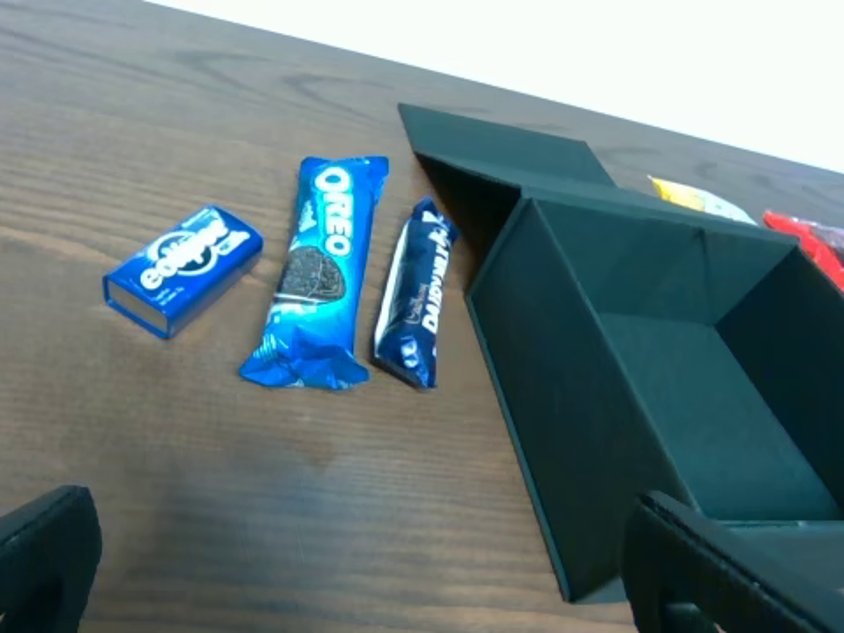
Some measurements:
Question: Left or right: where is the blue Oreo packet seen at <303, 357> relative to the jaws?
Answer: left

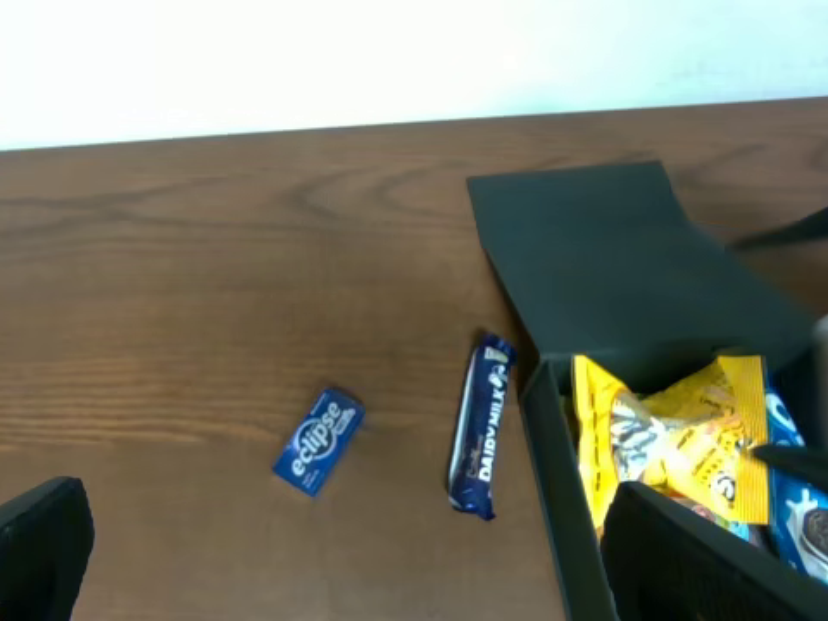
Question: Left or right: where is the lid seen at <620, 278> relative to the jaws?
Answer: right

